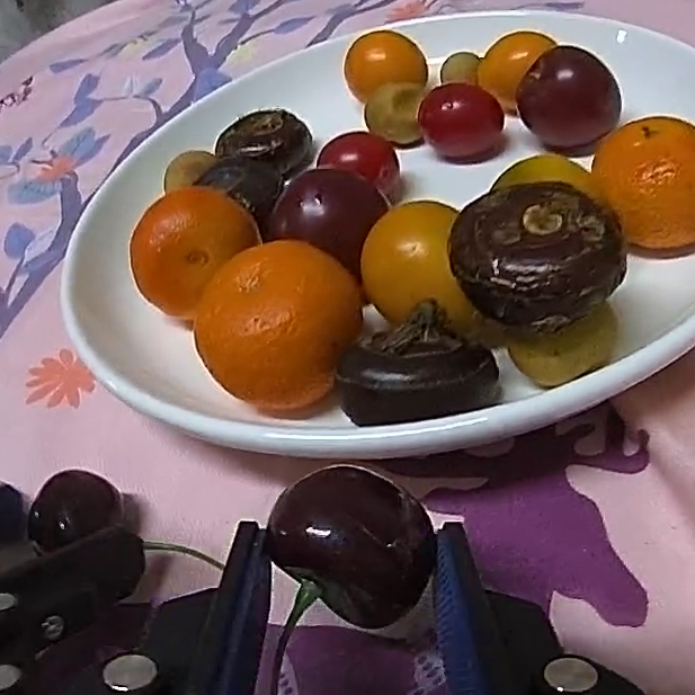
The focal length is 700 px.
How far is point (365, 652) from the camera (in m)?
0.15
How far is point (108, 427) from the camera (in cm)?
22.2
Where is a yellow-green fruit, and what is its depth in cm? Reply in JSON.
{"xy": [551, 361], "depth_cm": 16.2}
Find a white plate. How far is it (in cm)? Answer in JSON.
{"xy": [658, 77], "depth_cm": 24.4}
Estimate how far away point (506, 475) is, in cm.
17.2
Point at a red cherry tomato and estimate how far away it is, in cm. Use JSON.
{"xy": [463, 122], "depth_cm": 24.7}
